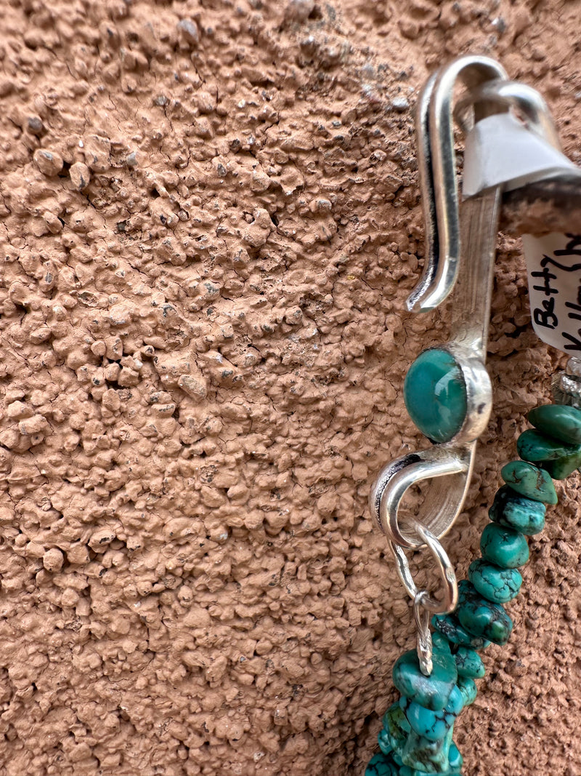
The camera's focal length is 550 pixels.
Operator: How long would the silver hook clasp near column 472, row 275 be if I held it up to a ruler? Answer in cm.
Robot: 4.4 cm.
